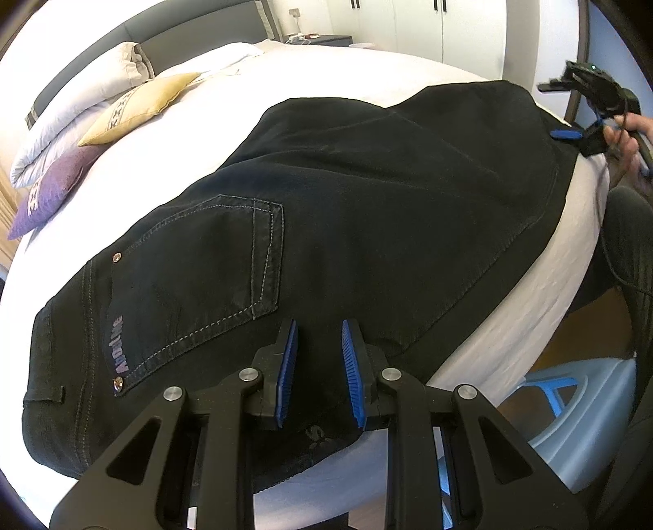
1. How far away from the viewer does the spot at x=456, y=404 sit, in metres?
about 0.063 metres
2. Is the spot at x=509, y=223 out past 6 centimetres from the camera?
yes
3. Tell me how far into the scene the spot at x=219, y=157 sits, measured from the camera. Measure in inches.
about 10.5 inches
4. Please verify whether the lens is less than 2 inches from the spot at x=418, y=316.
no
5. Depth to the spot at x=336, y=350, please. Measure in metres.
about 0.115 metres
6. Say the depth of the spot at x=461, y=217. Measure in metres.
about 0.141 metres
